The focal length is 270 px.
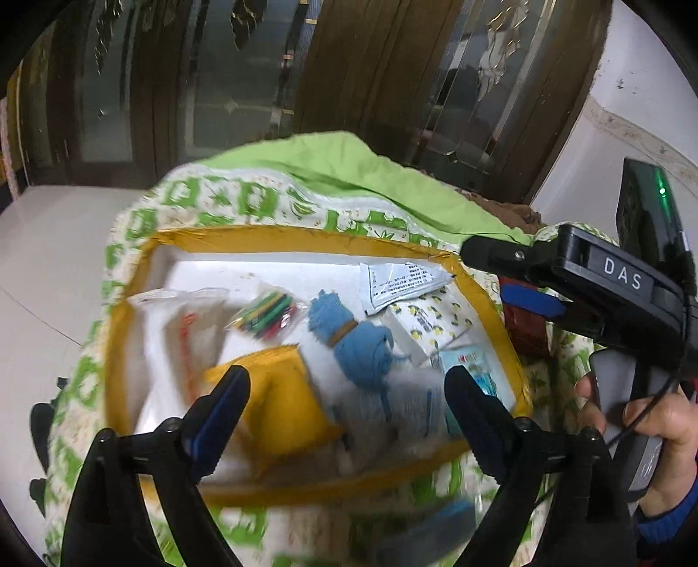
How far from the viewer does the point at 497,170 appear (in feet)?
2.794

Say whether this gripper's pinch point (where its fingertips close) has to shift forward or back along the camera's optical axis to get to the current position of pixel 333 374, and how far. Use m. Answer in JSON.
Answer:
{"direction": "forward", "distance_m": 0.059}

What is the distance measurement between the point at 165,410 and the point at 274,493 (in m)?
0.071

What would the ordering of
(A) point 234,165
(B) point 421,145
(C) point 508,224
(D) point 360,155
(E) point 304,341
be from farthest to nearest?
(B) point 421,145 → (C) point 508,224 → (D) point 360,155 → (A) point 234,165 → (E) point 304,341

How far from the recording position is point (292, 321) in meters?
0.203

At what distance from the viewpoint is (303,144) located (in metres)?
0.316

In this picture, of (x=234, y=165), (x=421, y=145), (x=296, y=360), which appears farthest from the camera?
(x=421, y=145)

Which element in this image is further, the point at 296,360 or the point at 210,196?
the point at 210,196

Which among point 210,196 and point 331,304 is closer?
point 331,304

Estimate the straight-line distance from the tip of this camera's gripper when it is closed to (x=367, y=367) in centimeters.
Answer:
4.5

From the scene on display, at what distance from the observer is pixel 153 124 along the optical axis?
0.738m

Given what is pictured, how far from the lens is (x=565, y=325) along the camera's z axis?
159mm

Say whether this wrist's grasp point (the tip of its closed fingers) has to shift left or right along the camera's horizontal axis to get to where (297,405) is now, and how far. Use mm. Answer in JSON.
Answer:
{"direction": "left", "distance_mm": 28}

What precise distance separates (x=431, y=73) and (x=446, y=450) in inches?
38.42

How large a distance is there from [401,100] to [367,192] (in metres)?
0.701

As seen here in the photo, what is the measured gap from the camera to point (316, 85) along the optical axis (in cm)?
69.0

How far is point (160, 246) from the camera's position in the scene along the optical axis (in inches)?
6.88

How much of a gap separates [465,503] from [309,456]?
0.117 meters

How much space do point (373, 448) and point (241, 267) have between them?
0.577ft

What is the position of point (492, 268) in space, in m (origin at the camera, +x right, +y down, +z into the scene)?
(0.074, -0.013, 0.123)

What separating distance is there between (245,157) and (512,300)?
321 mm

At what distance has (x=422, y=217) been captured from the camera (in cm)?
31.1

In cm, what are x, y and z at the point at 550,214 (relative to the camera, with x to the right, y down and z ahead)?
(85.6, -33.2, 86.0)

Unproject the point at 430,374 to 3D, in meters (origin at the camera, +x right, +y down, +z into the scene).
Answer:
(0.060, 0.059, 0.182)

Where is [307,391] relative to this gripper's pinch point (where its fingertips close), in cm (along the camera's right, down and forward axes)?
(-2.4, 2.4, 2.1)

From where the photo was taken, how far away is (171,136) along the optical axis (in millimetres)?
796

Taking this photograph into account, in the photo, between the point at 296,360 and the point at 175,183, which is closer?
the point at 296,360
